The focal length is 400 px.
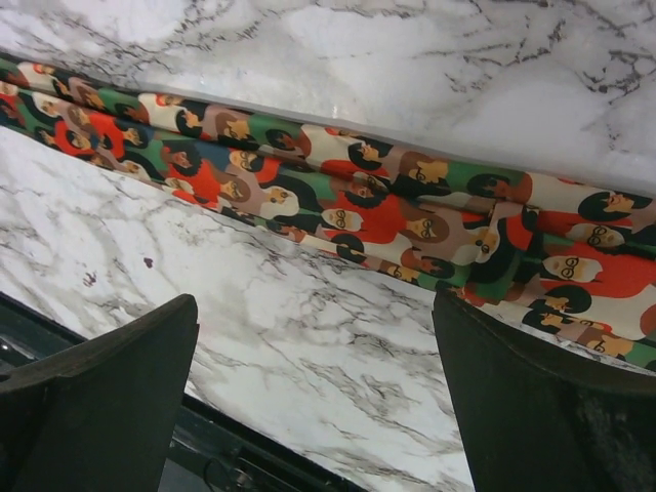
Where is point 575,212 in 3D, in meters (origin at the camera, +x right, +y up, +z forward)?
(0.083, 0.012, 0.135)

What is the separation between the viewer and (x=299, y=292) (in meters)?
0.224

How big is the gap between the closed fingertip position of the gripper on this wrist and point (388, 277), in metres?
0.056

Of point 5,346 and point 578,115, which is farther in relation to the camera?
point 5,346

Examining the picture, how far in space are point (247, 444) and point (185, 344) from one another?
0.865ft

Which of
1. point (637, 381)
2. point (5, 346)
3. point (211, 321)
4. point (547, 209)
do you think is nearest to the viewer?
point (637, 381)

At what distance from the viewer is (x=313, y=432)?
0.966 ft

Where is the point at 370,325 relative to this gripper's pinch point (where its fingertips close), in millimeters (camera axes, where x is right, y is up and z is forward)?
(27, -21, 65)

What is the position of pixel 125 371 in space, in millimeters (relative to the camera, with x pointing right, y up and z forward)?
(-49, -29, 95)

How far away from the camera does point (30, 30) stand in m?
0.205

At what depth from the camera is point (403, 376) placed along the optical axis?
0.225 metres

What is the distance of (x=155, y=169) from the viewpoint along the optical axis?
0.660ft

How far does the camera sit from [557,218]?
0.138m

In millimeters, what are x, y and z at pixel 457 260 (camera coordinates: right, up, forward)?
(50, -5, 157)

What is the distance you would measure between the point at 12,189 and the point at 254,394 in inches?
9.19

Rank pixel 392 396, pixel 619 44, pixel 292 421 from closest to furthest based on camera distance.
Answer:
1. pixel 619 44
2. pixel 392 396
3. pixel 292 421

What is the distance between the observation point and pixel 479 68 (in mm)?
133

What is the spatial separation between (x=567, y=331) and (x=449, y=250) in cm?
5.8

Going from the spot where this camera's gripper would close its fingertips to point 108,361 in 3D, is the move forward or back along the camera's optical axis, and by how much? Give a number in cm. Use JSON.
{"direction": "back", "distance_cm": 6.1}

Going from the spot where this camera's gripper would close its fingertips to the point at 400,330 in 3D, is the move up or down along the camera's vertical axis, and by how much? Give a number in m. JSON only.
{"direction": "down", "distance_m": 0.023}

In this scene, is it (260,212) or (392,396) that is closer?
(260,212)

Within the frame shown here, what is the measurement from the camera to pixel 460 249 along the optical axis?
6.09 inches

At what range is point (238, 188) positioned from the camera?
18.4cm

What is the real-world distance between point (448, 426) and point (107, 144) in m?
0.242

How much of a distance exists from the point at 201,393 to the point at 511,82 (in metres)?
0.317

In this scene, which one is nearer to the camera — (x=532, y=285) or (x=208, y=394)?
(x=532, y=285)

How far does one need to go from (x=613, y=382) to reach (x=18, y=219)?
1.261 feet
